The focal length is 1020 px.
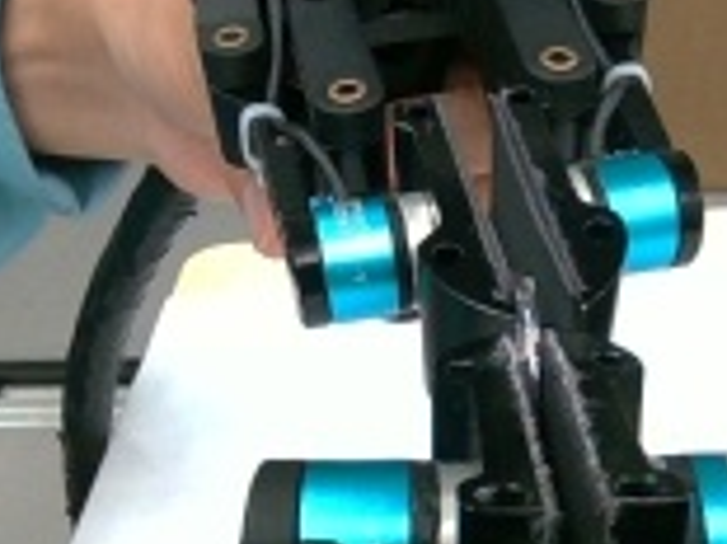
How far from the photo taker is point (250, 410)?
45.2 cm

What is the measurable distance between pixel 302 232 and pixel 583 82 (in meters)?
0.05

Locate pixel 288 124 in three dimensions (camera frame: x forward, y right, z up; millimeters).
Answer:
(166, -12, 23)

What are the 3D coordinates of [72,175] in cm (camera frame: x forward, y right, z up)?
(32.3, -8.9, 2.9)

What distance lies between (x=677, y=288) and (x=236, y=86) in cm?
37.3

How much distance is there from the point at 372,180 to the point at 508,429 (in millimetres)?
76

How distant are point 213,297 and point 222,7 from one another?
1.237 feet

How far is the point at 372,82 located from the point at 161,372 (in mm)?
347

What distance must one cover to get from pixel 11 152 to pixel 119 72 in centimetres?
5.4

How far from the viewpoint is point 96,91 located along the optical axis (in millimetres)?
291

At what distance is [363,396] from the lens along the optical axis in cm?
45.0

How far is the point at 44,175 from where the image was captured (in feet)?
1.04

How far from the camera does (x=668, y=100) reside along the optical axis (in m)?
1.93

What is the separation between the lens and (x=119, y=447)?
0.44m

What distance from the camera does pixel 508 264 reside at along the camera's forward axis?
0.429 feet

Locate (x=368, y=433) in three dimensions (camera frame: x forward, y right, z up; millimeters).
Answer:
(425, 2, -68)

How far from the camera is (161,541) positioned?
38.5cm

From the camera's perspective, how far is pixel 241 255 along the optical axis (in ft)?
1.90
